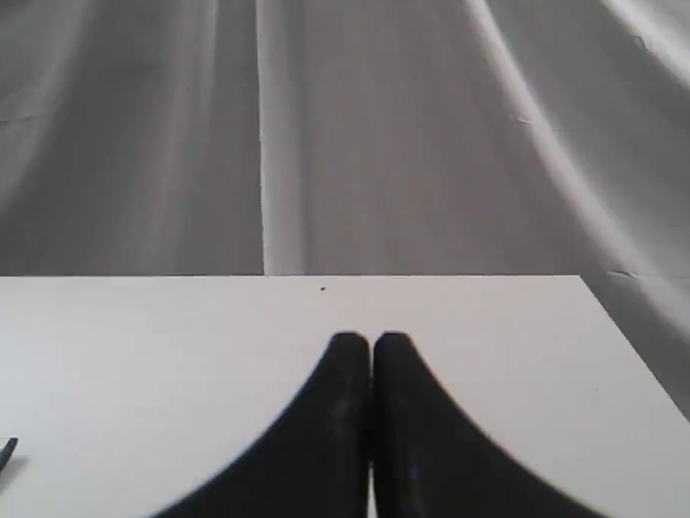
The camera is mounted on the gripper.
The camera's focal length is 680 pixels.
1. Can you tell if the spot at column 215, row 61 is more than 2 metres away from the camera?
no
